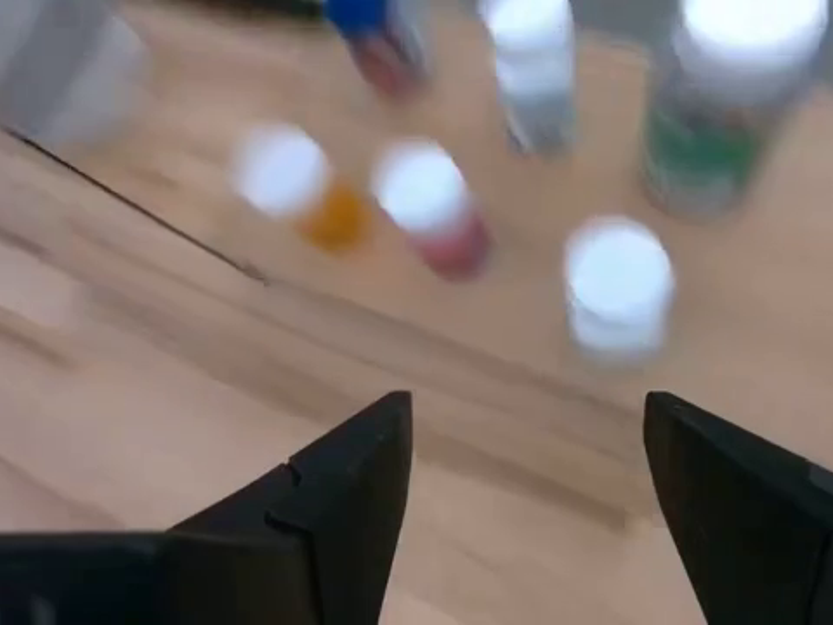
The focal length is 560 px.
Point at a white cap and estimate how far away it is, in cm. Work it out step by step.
Position in the image: (283, 171)
Opposite edges: (262, 211), (302, 132)
Size in the image = sqrt((302 - 262)^2 + (211 - 132)^2) = 89 px
True size ≈ 4.5 cm
Depth = focal length * true size / size in the image = 560 * 4.5 / 89 = 28.3 cm
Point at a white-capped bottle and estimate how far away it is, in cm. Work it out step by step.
Position in the image: (518, 35)
Opposite edges: (496, 76), (573, 75)
Size in the image = sqrt((573 - 496)^2 + (76 - 75)^2) = 77 px
True size ≈ 3.8 cm
Depth = focal length * true size / size in the image = 560 * 3.8 / 77 = 27.6 cm
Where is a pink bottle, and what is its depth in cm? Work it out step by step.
Position in the image: (419, 184)
Opposite edges: (406, 232), (465, 184)
Size in the image = sqrt((465 - 406)^2 + (232 - 184)^2) = 76 px
True size ≈ 3.4 cm
Depth = focal length * true size / size in the image = 560 * 3.4 / 76 = 25.1 cm
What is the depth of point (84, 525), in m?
0.368
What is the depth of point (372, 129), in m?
0.357
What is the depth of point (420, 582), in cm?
32.1
